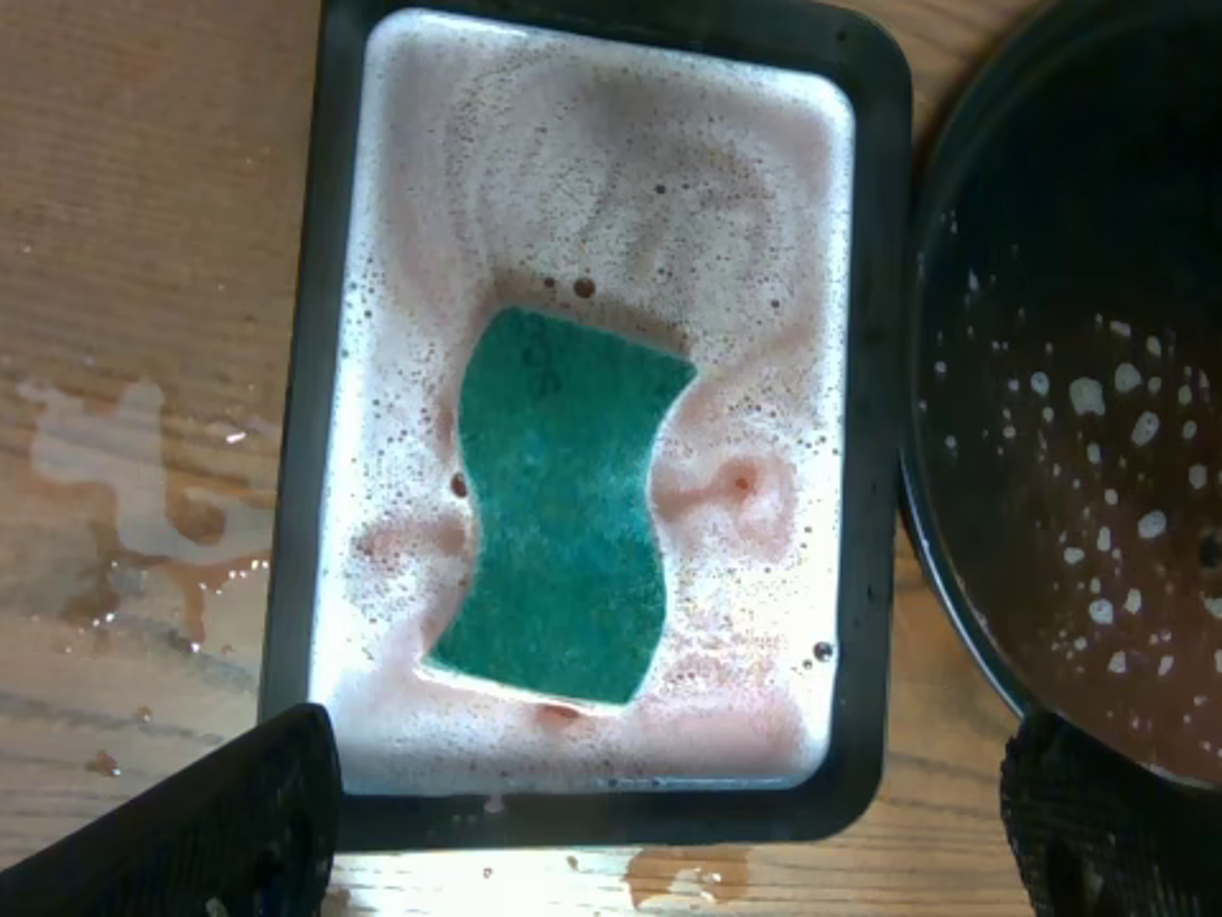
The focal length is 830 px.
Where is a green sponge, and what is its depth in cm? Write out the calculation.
Pixel: (568, 396)
Edge pixels: (540, 690), (583, 328)
Size in pixels = sqrt((583 - 540)**2 + (690 - 328)**2) = 365 px
True size ~ 12.1 cm
Depth = focal length * true size / size in pixels = 830 * 12.1 / 365 = 27.5 cm
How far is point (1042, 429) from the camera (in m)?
0.323
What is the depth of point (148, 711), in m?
0.256
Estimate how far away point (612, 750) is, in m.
0.278
